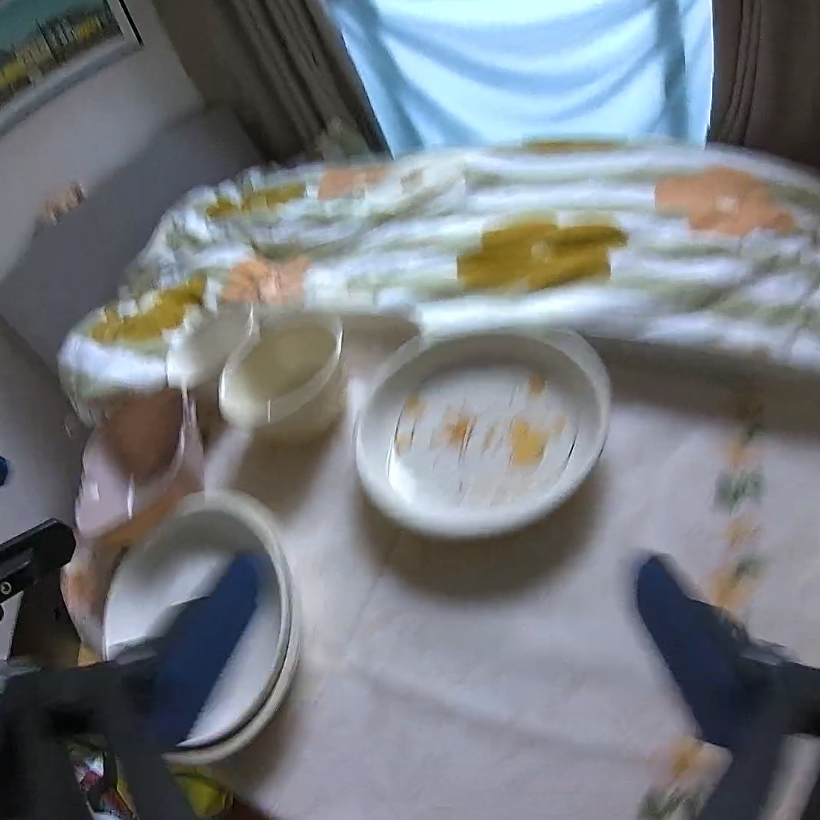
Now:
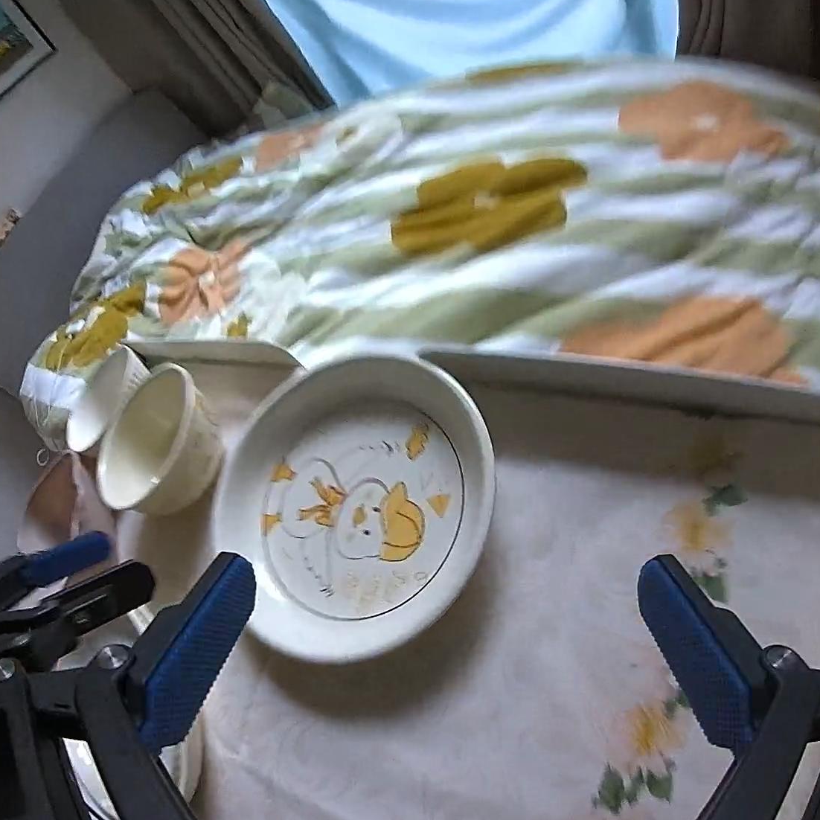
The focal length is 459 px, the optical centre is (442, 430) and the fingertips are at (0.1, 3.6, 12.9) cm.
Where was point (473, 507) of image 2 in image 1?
[586, 428]
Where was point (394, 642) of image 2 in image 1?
[525, 521]
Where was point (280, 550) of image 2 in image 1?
[415, 462]
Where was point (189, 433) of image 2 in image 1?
[335, 370]
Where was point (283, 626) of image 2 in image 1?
[424, 513]
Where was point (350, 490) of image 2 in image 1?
[481, 419]
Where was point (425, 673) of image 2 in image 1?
[547, 552]
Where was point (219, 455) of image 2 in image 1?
[346, 393]
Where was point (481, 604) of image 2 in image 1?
[590, 500]
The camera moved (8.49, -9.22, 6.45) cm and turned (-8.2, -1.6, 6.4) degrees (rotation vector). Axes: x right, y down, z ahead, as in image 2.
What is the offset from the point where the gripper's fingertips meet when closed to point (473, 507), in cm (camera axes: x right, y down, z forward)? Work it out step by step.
Same point in image 1: (586, 428)
Lens distortion: small
With the camera's turn undone = (586, 428) rotated by (8.2, 1.6, -6.4) degrees = (597, 344)
Parallax in y = 344 - 507 = -163 px
Pixels from centre = 344 - 430 = -86 px
Depth = (focal length · move down - pixels from centre · move ahead) / parallax = (459 · (-9.22) - (-86) · 6.45) / (-163) = (-4231.98 - (-554.7)) / (-163) = -3677.28 / (-163) = 22.6 cm
Right of the camera = (x - centre x) · depth / focal length = (473 - 442) · 22.6 / 459 = 1.5 cm
Down from the camera = (y - centre y) · depth / focal length = (507 - 430) · 22.6 / 459 = 3.8 cm
Offset = (right, down, depth) - fingertips = (1.5, 3.8, 22.6) - (0.1, 3.6, 12.9) = (1.4, 0.2, 9.7) cm
Would the fingertips close on that exact spot? no
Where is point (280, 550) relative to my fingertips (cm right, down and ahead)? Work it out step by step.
Same point in image 1: (415, 462)
Lens distortion: small
With the camera's turn undone = (415, 462) rotated by (8.2, 1.6, -6.4) degrees = (428, 398)
Parallax in y = 398 - 550 = -152 px
Pixels from centre = 398 - 430 = -32 px
Depth = (focal length · move down - pixels from centre · move ahead) / parallax = (459 · (-9.22) - (-32) · 6.45) / (-152) = (-4231.98 - (-206.4)) / (-152) = -4025.58 / (-152) = 26.5 cm
Right of the camera ≈ -10.0 cm
Down from the camera ≈ 7.4 cm
Offset = (right, down, depth) - fingertips = (-10.0, 7.4, 26.5) - (0.1, 3.6, 12.9) = (-10.1, 3.8, 13.6) cm
Would the fingertips close on that exact spot? no
